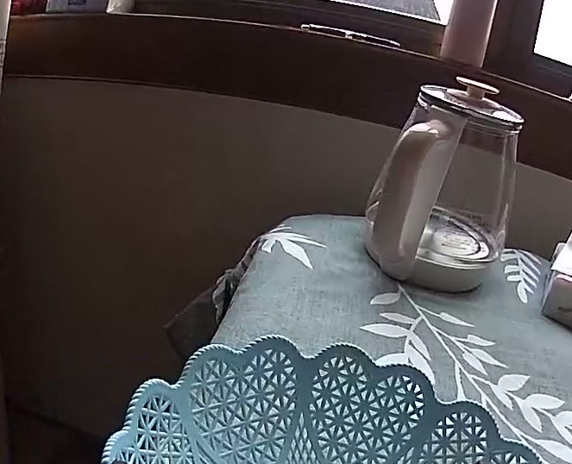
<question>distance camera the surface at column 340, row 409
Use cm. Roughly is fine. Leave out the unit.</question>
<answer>28</answer>
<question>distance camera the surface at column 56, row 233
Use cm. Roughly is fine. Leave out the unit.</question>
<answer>90</answer>
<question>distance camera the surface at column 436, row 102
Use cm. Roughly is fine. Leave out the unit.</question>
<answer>49</answer>
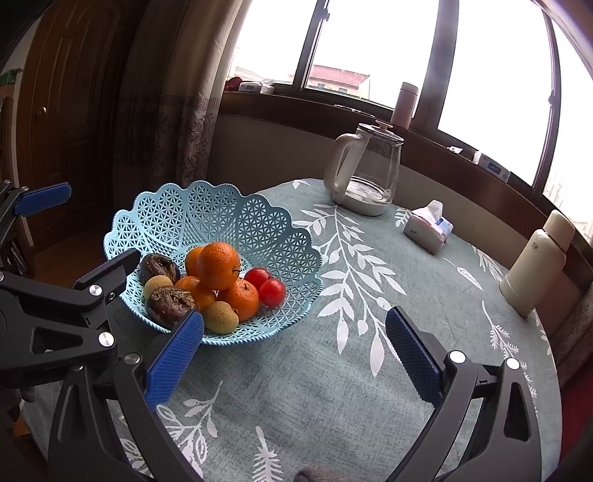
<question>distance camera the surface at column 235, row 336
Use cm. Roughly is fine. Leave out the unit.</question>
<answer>17</answer>
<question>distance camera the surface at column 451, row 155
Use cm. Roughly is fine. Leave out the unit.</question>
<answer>54</answer>
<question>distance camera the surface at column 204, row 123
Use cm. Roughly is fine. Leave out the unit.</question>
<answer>81</answer>
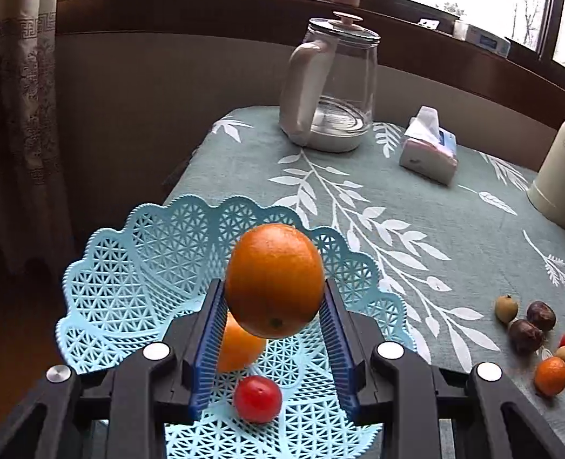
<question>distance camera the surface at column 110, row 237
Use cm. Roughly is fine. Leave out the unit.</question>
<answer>20</answer>
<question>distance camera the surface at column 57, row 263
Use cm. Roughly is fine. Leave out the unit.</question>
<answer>92</answer>
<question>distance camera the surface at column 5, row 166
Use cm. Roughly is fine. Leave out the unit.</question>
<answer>74</answer>
